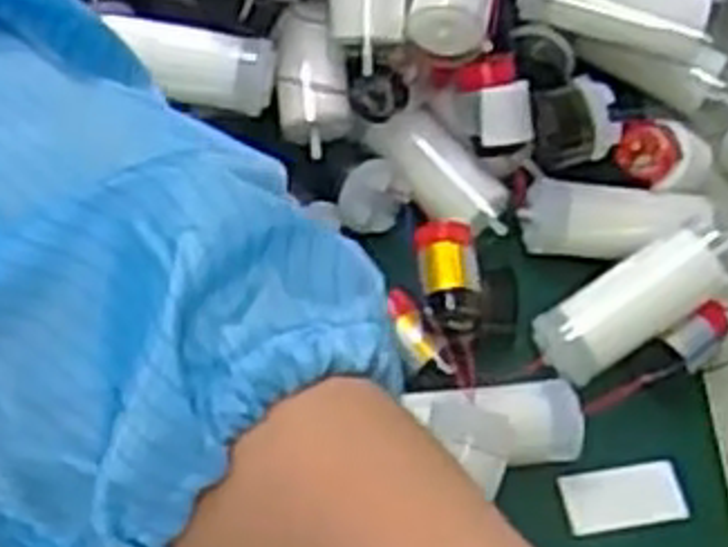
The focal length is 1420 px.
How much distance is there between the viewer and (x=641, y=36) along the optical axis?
0.40 meters

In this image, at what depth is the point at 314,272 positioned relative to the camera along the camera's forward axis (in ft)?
0.92

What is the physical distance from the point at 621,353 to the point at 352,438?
13.6 cm

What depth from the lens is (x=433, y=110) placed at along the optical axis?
1.328ft

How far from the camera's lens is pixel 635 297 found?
376 mm

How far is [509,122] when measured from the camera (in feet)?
1.26

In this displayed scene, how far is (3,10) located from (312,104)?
9.7 cm

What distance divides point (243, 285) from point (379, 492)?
0.150 feet

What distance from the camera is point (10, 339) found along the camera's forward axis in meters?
0.28

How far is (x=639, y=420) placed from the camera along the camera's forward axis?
380 mm

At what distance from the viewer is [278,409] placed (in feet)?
0.87

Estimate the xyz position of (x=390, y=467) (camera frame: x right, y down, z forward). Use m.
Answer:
(0.005, 0.035, 0.262)

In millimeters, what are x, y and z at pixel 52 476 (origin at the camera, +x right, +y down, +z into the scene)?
(-63, 41, 281)

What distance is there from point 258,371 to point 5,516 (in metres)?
0.07

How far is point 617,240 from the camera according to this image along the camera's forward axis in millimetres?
394

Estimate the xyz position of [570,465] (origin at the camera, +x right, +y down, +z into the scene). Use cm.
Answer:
(5.2, 4.9, 37.6)

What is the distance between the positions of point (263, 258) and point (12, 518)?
82 millimetres

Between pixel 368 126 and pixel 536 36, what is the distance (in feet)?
0.17
